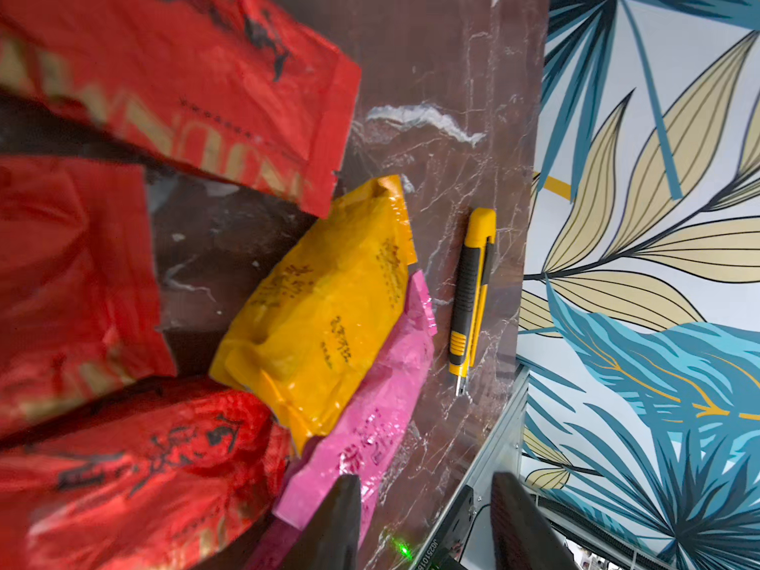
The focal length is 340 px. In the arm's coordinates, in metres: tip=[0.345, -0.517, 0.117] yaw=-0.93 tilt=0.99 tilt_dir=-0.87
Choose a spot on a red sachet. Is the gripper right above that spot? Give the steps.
Red sachet: at (208, 80)
Going straight down, the gripper lands at: (304, 412)
Error right in the picture ≈ -0.003 m
Error up in the picture ≈ 0.097 m
Picture right, in the arm's axes = (cos(yaw), sin(yaw)) = (cos(-0.93), sin(-0.93)) = (0.598, -0.802)
Picture up, in the arm's axes = (-sin(yaw), cos(yaw)) = (0.802, 0.598)
Move = error right × picture right + error up × picture up = -0.003 × (0.598, -0.802) + 0.097 × (0.802, 0.598) = (0.076, 0.060) m
New position = tip + move = (0.345, -0.517) + (0.076, 0.060) = (0.421, -0.457) m
Distance to move = √(0.076² + 0.060²) = 0.097 m
Lined up (within 0.02 m)? 0.097 ≥ 0.02, so no
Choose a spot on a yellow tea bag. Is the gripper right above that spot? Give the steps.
Yellow tea bag: at (304, 338)
Going straight down, the gripper lands at: (304, 412)
Error right in the picture ≈ 0.005 m
Error up in the picture ≈ 0.026 m
Picture right, in the arm's axes = (cos(yaw), sin(yaw)) = (cos(-0.93), sin(-0.93)) = (0.598, -0.802)
Picture up, in the arm's axes = (-sin(yaw), cos(yaw)) = (0.802, 0.598)
Move = error right × picture right + error up × picture up = 0.005 × (0.598, -0.802) + 0.026 × (0.802, 0.598) = (0.024, 0.012) m
New position = tip + move = (0.345, -0.517) + (0.024, 0.012) = (0.369, -0.505) m
Distance to move = √(0.024² + 0.012²) = 0.027 m
Lined up (within 0.02 m)? 0.027 ≥ 0.02, so no
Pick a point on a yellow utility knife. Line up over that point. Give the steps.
Yellow utility knife: at (477, 253)
Going straight down, the gripper lands at: (304, 412)
Error right in the picture ≈ 0.183 m
Error up in the picture ≈ 0.006 m
Picture right, in the arm's axes = (cos(yaw), sin(yaw)) = (cos(-0.93), sin(-0.93)) = (0.598, -0.802)
Picture up, in the arm's axes = (-sin(yaw), cos(yaw)) = (0.802, 0.598)
Move = error right × picture right + error up × picture up = 0.183 × (0.598, -0.802) + 0.006 × (0.802, 0.598) = (0.114, -0.143) m
New position = tip + move = (0.345, -0.517) + (0.114, -0.143) = (0.459, -0.660) m
Distance to move = √(0.114² + (-0.143)²) = 0.183 m
Lined up to begin with (within 0.02 m)? 0.183 ≥ 0.02, so no
